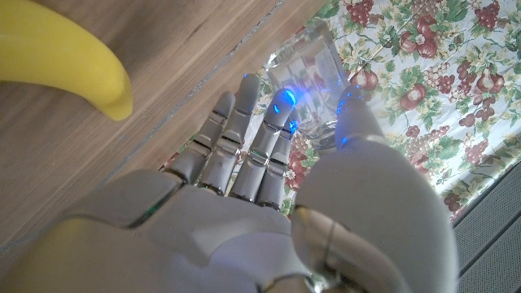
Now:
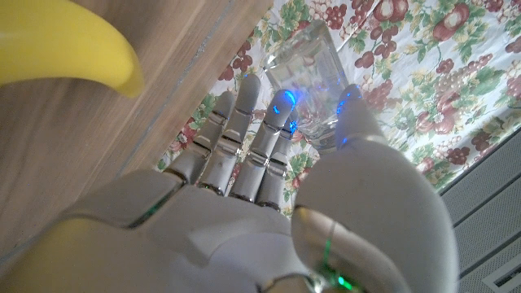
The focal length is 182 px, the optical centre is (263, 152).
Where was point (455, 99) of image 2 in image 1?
[424, 161]
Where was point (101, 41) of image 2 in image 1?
[96, 61]
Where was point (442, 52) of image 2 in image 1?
[409, 119]
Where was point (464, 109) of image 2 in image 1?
[433, 170]
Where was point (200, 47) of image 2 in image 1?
[195, 88]
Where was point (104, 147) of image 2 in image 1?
[73, 170]
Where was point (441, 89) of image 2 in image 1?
[412, 150]
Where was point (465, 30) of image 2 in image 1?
[425, 104]
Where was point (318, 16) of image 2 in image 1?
hidden
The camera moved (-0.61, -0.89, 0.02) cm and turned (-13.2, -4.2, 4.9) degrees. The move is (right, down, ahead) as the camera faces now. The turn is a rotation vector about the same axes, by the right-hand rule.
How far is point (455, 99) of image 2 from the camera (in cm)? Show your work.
Same point in image 1: (424, 161)
Lens distortion: small
Corrected for the turn = (424, 161) rotated by (13.2, 4.2, -4.9) degrees = (452, 102)
Parallax in x = 452 - 455 = -3 px, too small to triangulate
Depth ~ 56.9 cm
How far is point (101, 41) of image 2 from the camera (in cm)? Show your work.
Same point in image 1: (96, 61)
Lens distortion: small, but non-square pixels can throw off triangulation
Depth ~ 10.4 cm
